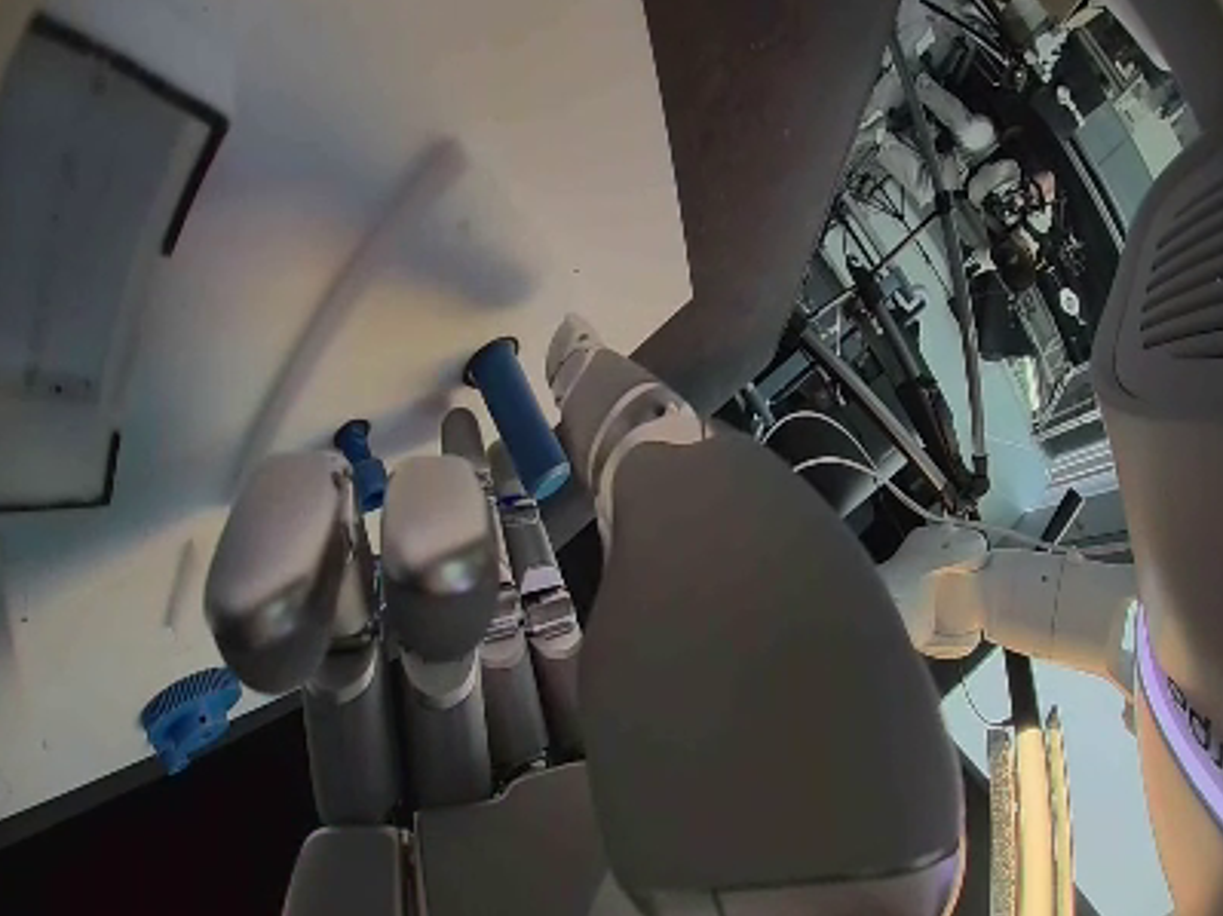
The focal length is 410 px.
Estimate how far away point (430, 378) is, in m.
0.127
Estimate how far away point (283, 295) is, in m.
0.068
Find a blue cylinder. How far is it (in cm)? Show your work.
Pixel: (495, 372)
Opposite edges: (486, 348), (549, 494)
Apparent size = √((549 - 486)² + (494 - 348)²) = 159 px
True size ≈ 4.7 cm
Depth = focal length · true size / apparent size = 410 · 4.7 / 159 = 12.1 cm
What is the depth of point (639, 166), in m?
0.117
